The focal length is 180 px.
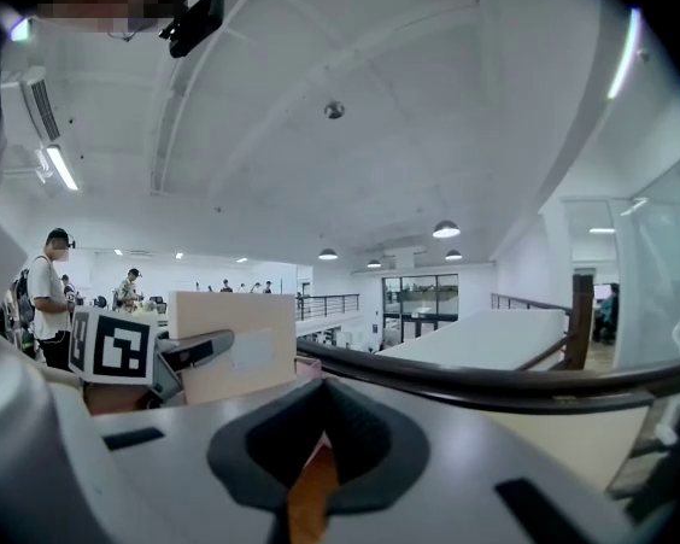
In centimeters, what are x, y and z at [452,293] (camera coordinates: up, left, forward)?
(-79.0, -440.5, 648.8)

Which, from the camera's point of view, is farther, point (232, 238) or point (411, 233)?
point (411, 233)

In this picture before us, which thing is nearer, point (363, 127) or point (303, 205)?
point (363, 127)

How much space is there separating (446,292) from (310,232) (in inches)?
221.41

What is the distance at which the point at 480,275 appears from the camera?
5849 mm

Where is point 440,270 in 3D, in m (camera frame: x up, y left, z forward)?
(0.085, -3.897, 6.608)

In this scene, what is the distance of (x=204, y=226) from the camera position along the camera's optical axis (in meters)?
3.59

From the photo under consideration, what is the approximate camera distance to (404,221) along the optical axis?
524.1 cm

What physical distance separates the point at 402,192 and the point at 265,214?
11.595 feet

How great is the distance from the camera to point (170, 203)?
2.94 m

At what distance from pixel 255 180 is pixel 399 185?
309.8cm

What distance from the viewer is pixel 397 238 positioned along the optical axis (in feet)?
20.57

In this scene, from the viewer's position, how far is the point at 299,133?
2.45 m

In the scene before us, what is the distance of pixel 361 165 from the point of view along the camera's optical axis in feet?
10.66

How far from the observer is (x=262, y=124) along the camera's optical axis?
215.6 centimetres

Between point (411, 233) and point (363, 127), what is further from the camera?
point (411, 233)

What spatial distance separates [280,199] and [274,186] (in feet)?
1.62

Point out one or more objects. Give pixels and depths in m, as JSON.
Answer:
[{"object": "folder", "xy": [241, 335], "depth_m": 0.233}]
